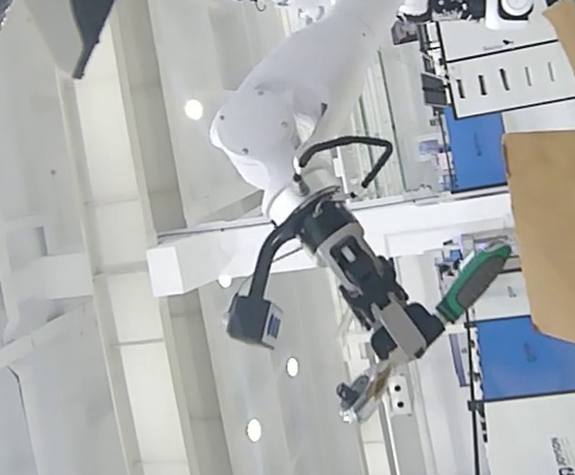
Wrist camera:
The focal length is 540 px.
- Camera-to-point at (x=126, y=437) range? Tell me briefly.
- About 5.71 m.
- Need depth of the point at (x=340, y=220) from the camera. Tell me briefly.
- Roughly 0.50 m.
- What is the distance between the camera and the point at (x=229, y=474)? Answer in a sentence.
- I'd say 6.21 m.
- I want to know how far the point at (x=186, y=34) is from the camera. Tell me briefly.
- 5.82 m from the camera.
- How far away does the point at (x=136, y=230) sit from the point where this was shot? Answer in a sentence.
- I'd estimate 5.51 m.
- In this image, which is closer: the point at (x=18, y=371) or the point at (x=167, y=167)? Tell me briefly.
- Looks like the point at (x=18, y=371).
